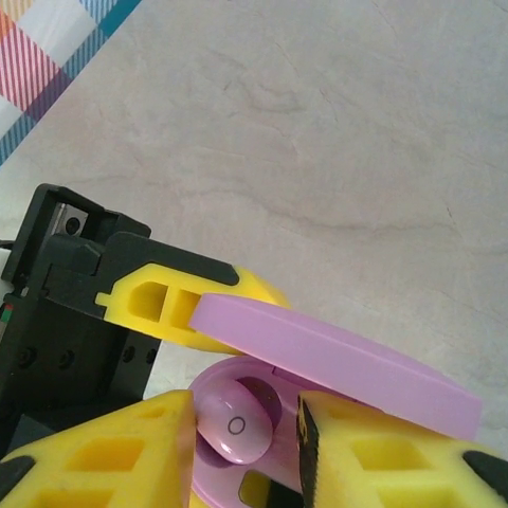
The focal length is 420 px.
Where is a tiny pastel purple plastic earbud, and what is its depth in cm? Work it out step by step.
Location: (234, 422)
Endpoints: (203, 389), (263, 455)
Size in the image = sqrt((263 - 203)**2 + (455 - 389)**2) = 89 px
Physical size ~ 1.9 cm
Depth = focal length * physical size / size in the image = 420 * 1.9 / 89 = 9.0 cm
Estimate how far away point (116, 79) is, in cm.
56.5
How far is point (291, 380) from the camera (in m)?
0.097
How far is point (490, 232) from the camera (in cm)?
36.5
